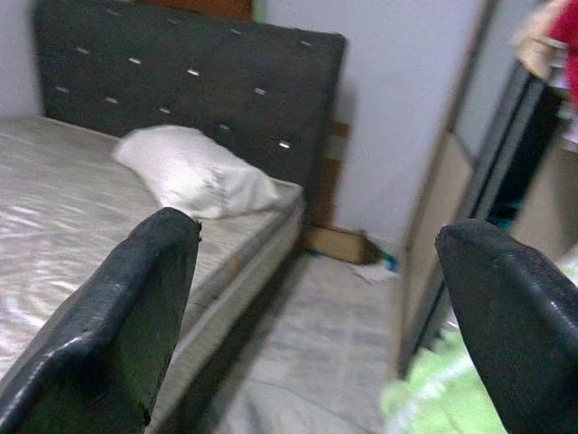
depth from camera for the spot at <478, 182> approx. 34.9 inches
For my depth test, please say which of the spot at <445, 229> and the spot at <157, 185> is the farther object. the spot at <157, 185>
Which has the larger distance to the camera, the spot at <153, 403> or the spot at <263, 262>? the spot at <263, 262>
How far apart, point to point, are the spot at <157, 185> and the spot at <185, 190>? approx. 4.3 inches
